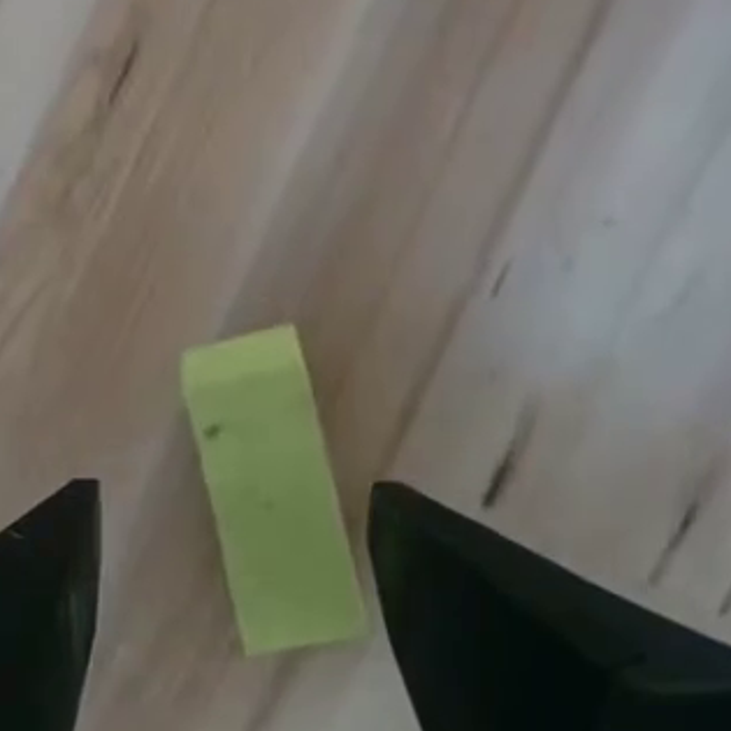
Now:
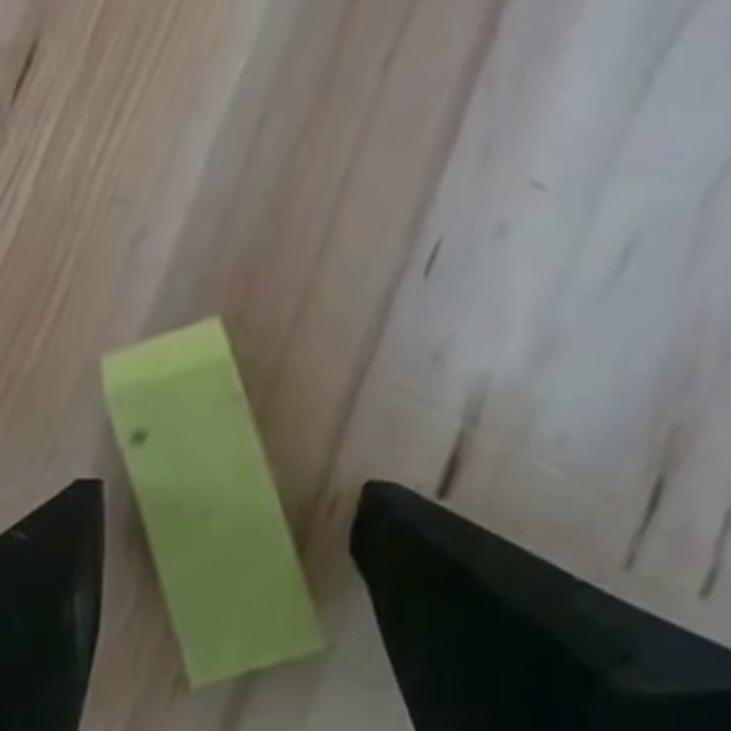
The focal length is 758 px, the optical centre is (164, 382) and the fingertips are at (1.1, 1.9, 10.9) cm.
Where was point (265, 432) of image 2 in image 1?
[329, 431]
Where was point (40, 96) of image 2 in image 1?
[137, 100]
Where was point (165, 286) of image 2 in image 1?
[245, 289]
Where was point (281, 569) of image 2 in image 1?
[334, 555]
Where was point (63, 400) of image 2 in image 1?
[145, 387]
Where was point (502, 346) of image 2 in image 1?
[561, 364]
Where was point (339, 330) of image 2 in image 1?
[406, 342]
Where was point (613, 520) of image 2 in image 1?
[647, 534]
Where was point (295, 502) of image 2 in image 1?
[352, 495]
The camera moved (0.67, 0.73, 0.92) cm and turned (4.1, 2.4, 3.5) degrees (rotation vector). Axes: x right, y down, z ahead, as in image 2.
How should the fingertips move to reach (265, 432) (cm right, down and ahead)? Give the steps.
In image 1: (329, 431)
Lens distortion: small
Without the rotation = (329, 431) rotated by (-4.1, -2.4, -3.5) degrees = (301, 476)
Parallax in y = 476 - 432 = 44 px
Pixels from centre = 476 - 382 = 94 px
Depth = (focal length · move down - pixels from centre · move ahead) / parallax = (758 · 0.73 - 94 · 0.92) / 44 = (553.34 - 86.48) / 44 = 466.86 / 44 = 10.6 cm
Right of the camera = (x - centre x) · depth / focal length = (265 - 164) · 10.6 / 758 = 1.4 cm
Down from the camera = (y - centre y) · depth / focal length = (432 - 382) · 10.6 / 758 = 0.7 cm
From the fingertips = (right, down, depth) - fingertips = (1.4, 0.7, 10.6) - (1.1, 1.9, 10.9) = (0.3, -1.2, -0.3) cm
Between the fingers? maybe
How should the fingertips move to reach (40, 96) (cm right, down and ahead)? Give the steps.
In image 1: (137, 100)
Lens distortion: small
Without the rotation = (137, 100) rotated by (-4.1, -2.4, -3.5) degrees = (91, 163)
Parallax in y = 163 - 96 = 67 px
Pixels from centre = 163 - 382 = -219 px
Depth = (focal length · move down - pixels from centre · move ahead) / parallax = (758 · 0.73 - (-219) · 0.92) / 67 = (553.34 - (-201.48)) / 67 = 754.82 / 67 = 11.3 cm
Right of the camera = (x - centre x) · depth / focal length = (40 - 164) · 11.3 / 758 = -1.8 cm
Down from the camera = (y - centre y) · depth / focal length = (96 - 382) · 11.3 / 758 = -4.3 cm
From the fingertips = (right, down, depth) - fingertips = (-1.8, -4.3, 11.3) - (1.1, 1.9, 10.9) = (-2.9, -6.2, 0.4) cm
Between the fingers? no
